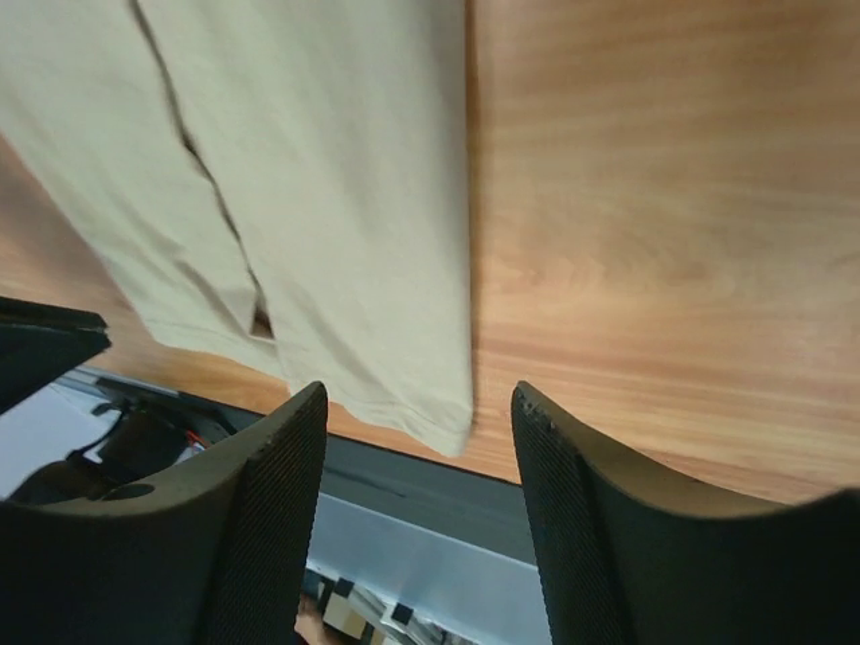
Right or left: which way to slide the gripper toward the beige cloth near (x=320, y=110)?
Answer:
left
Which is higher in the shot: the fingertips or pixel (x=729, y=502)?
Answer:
the fingertips
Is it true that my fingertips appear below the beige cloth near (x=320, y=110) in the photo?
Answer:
yes
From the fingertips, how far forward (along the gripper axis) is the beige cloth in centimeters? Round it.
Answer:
7
